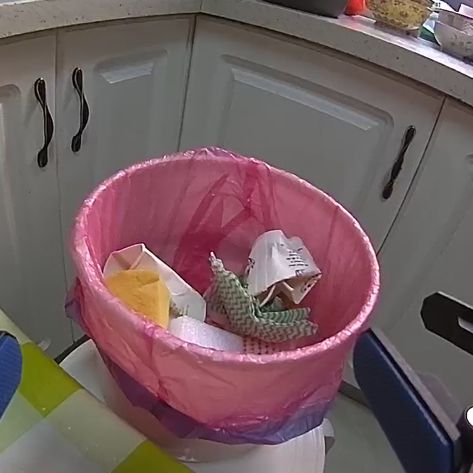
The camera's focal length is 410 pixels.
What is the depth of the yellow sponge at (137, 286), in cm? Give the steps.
True size ≈ 5.3 cm
Endpoints: (114, 273), (169, 305)
Size in pixels = sqrt((169 - 114)^2 + (305 - 273)^2) = 64 px
Distance from the camera = focal length * true size / size in pixels = 410 * 5.3 / 64 = 34.0 cm
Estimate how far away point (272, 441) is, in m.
0.282
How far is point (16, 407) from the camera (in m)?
0.236
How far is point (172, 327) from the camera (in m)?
0.319
